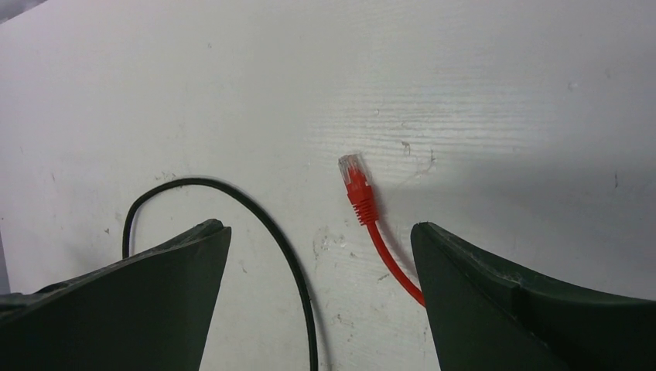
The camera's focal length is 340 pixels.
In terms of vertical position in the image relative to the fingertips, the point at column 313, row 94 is further up.
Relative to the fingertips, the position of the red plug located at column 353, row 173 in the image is higher.
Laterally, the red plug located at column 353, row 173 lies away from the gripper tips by 2.0 cm right.
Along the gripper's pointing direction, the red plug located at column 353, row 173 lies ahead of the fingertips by 5.4 cm.
